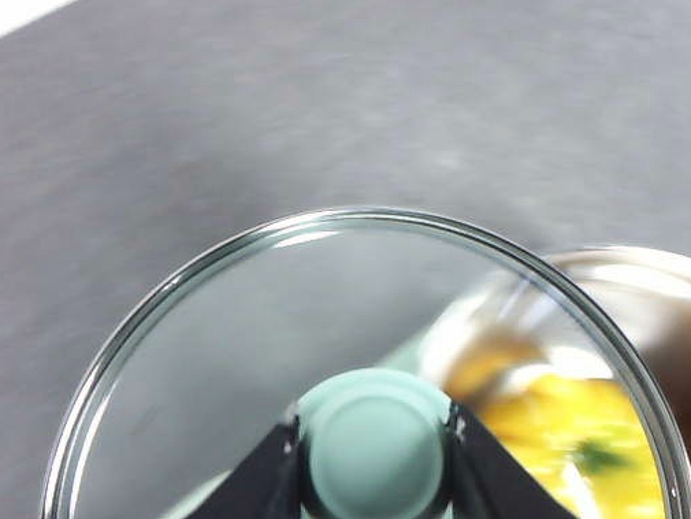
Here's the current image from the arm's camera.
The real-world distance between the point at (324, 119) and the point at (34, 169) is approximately 192 millimetres.
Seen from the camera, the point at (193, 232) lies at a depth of 397 millimetres.
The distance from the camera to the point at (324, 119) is 435 millimetres.
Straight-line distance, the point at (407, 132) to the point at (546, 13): 156 millimetres.
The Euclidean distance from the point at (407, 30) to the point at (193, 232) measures 220 millimetres.
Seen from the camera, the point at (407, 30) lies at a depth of 469 millimetres.
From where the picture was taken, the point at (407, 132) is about 429 millimetres away.
